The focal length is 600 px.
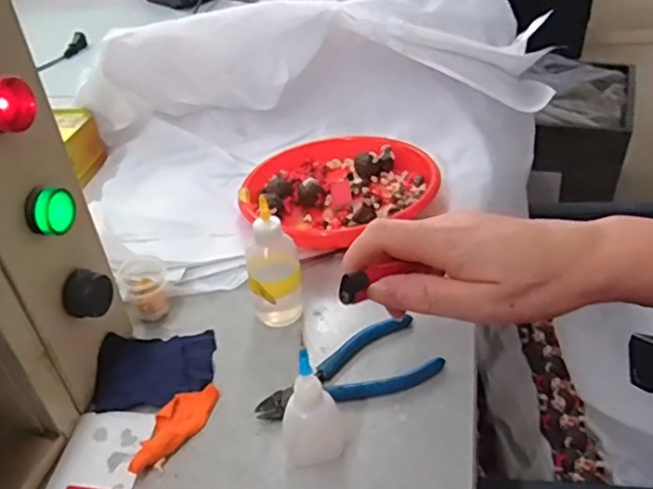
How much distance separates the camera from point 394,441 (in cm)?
36.8

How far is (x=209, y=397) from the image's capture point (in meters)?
0.396

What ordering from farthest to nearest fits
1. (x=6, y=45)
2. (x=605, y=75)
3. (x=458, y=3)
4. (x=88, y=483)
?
(x=605, y=75) → (x=458, y=3) → (x=88, y=483) → (x=6, y=45)

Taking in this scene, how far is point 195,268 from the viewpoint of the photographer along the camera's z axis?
50.5cm

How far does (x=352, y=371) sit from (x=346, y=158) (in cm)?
27.6

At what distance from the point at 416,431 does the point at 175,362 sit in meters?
0.175

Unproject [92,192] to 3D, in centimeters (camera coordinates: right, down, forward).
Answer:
(-24.7, -5.5, 61.2)

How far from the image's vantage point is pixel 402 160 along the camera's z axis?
59.1cm

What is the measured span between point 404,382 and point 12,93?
292 mm

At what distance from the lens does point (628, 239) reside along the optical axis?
0.321 meters

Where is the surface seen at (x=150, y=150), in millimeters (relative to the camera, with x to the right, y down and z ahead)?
(-192, -102, 641)

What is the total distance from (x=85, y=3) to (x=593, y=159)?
1256 mm

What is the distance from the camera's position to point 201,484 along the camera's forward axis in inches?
13.72

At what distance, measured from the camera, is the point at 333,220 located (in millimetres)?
536

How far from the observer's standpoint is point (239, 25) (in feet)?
2.147

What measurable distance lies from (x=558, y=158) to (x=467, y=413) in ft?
4.414

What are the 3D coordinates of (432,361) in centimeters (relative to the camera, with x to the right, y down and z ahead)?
(7.1, 7.9, 40.9)

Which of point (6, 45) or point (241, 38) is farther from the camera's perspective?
point (241, 38)

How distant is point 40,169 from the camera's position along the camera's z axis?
0.334 meters

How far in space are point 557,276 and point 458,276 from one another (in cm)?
4.8

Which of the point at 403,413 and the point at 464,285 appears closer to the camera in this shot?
the point at 464,285

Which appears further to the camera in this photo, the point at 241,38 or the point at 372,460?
the point at 241,38

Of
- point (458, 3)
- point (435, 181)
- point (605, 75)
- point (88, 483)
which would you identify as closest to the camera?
point (88, 483)
